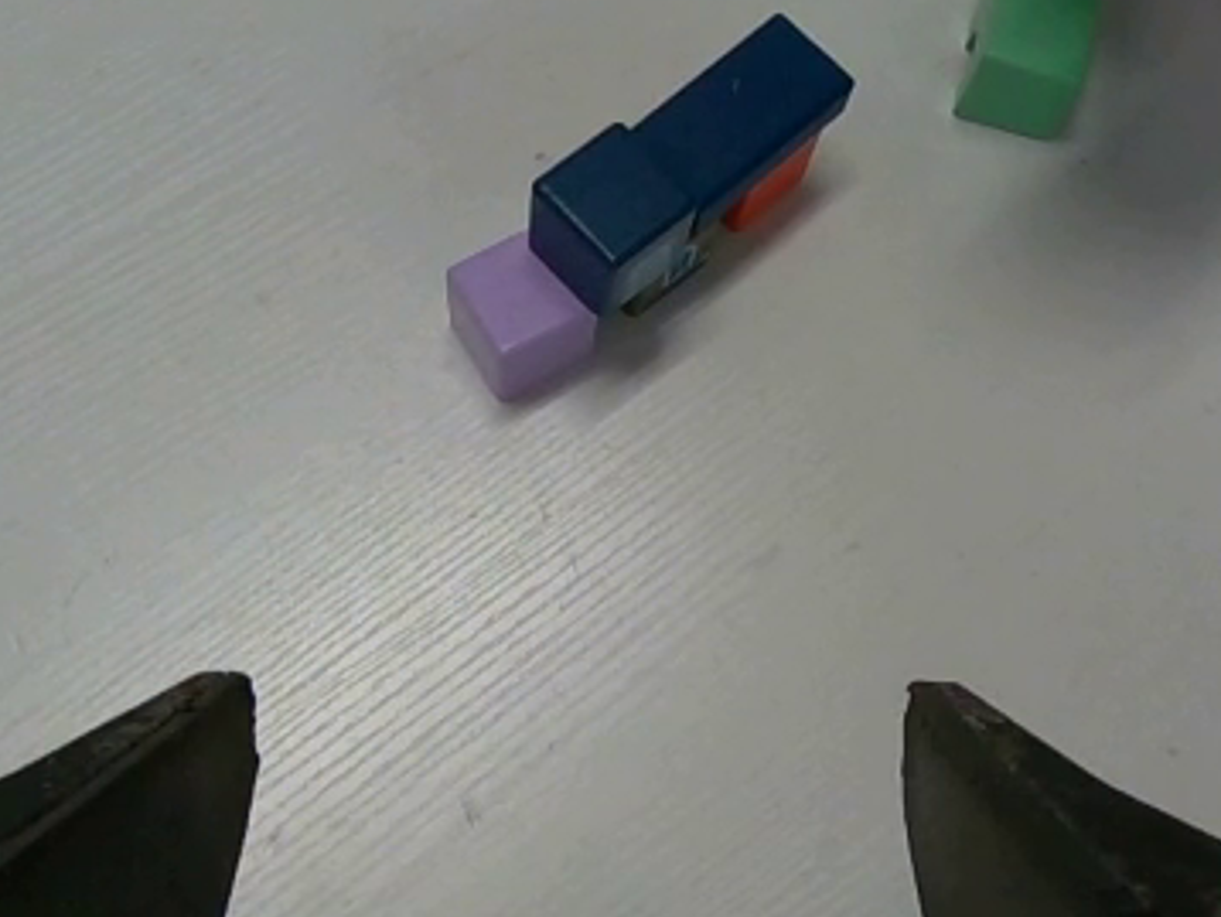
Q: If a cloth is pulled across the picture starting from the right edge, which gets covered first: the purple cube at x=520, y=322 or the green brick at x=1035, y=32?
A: the green brick
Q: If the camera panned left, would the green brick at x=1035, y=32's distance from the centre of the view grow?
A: yes
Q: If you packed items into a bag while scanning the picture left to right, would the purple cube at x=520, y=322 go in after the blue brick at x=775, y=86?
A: no
